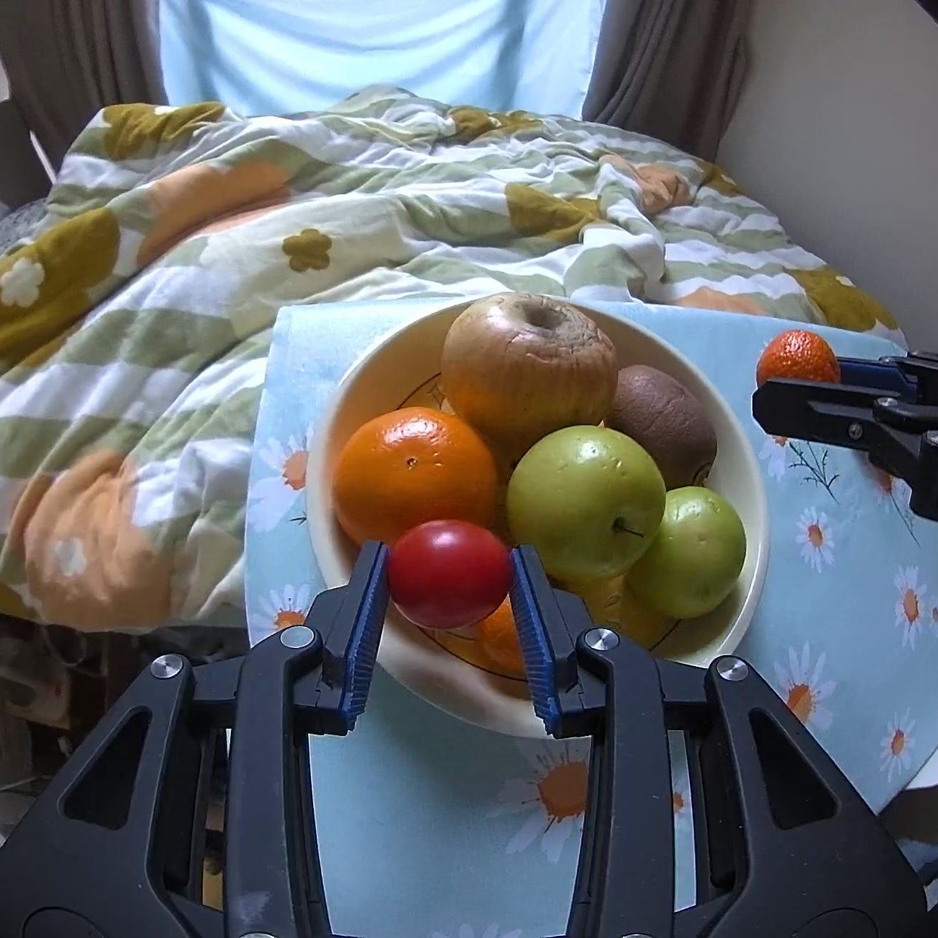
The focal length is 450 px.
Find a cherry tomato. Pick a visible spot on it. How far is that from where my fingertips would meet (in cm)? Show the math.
Where the fingertips would meet: pixel (449, 557), depth ≈ 13.1 cm
Cherry tomato: pixel (447, 571), depth ≈ 10.0 cm
Ahead = object depth − fingertip depth = 10.0 − 13.1 = -3.1 cm
Right of the fingertips ≈ 0.0 cm
Down from the fingertips ≈ -0.4 cm
Straight-line distance = √(ahead² + right² + down²) = √((-3.1)² + 0.0² + (-0.4)²) = 3.1 cm
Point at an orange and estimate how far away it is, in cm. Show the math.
Location: (411, 467)
Edge pixels: (333, 487), (493, 459)
Span in the image = √((493 − 333)² + (487 − 459)²) = 162 px
Physical span ≈ 5.5 cm
Depth = focal length × physical span / span in the image = 450 × 5.5 / 162 = 15.3 cm
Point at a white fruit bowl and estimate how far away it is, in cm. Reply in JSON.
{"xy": [395, 372], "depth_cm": 19.7}
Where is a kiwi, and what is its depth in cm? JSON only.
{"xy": [656, 412], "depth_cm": 17.9}
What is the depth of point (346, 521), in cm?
14.4
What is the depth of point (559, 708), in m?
0.064
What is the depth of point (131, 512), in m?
0.359
